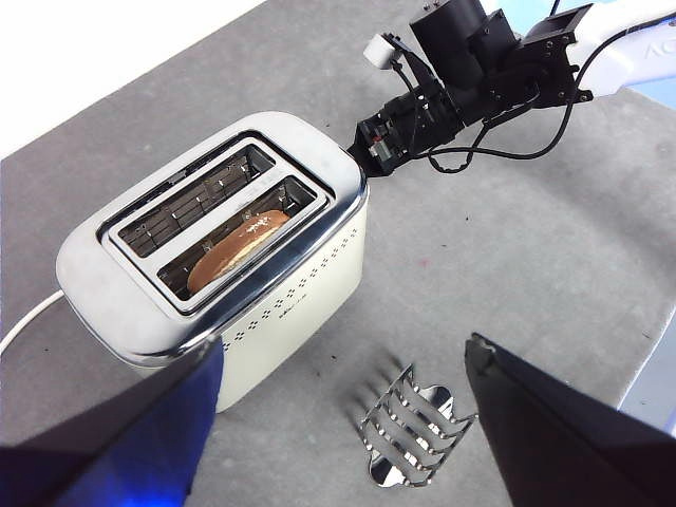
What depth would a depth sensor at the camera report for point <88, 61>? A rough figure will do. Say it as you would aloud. Sixty-seven centimetres
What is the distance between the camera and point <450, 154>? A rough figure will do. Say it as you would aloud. Sixty-seven centimetres
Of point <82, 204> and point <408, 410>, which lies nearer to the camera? Point <408, 410>
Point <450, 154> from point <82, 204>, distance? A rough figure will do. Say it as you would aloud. Forty-nine centimetres
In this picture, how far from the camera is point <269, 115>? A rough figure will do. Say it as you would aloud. Forty-six centimetres
